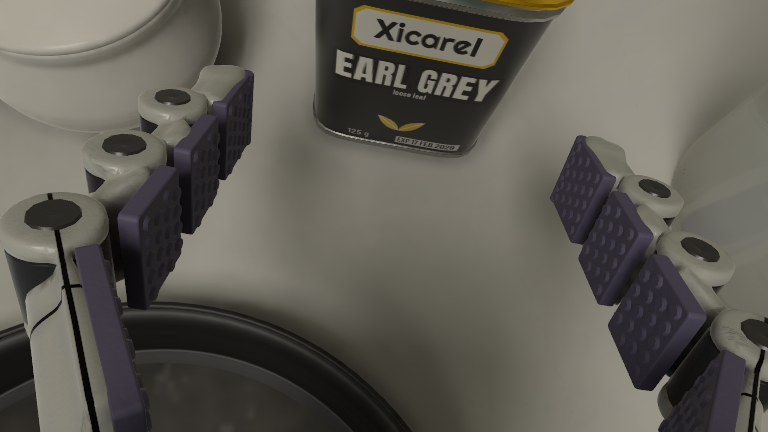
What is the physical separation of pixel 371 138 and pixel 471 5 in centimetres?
9.1

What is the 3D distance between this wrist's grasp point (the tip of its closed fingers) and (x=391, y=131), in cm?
7.5

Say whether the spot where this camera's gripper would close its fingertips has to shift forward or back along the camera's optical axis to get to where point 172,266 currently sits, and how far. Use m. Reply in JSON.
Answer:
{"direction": "back", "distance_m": 0.040}

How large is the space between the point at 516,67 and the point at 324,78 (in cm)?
6.8

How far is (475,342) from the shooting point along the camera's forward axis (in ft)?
0.70

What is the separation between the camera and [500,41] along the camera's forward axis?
0.16 metres

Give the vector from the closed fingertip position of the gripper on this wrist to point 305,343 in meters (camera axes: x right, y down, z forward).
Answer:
(-0.034, 0.060, 0.032)

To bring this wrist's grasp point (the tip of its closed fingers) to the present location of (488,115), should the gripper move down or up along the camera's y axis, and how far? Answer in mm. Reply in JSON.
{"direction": "up", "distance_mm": 22}

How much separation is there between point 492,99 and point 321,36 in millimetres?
64

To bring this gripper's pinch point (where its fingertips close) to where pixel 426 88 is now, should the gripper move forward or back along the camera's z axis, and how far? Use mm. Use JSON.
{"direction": "forward", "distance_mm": 40}

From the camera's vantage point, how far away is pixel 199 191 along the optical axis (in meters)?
0.12

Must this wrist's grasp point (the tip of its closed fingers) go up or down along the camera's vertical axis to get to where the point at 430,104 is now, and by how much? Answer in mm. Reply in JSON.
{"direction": "up", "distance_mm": 24}

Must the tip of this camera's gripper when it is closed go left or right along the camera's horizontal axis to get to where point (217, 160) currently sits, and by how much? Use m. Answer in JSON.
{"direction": "left", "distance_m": 0.047}

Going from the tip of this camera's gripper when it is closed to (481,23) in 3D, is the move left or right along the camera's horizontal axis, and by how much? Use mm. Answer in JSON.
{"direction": "right", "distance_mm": 20}

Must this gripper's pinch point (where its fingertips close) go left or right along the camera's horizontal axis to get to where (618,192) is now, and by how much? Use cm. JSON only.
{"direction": "right", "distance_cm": 4.9}

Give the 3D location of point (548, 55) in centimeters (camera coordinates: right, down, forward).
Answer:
(8.0, -7.8, 26.1)

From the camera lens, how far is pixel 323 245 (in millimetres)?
217

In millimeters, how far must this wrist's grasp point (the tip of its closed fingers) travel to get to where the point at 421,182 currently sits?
84

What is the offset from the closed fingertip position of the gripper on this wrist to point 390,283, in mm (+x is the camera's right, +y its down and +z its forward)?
(-5, 44, 67)

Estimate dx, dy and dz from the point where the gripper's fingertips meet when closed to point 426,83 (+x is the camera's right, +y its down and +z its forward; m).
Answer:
(0.007, -0.029, 0.037)
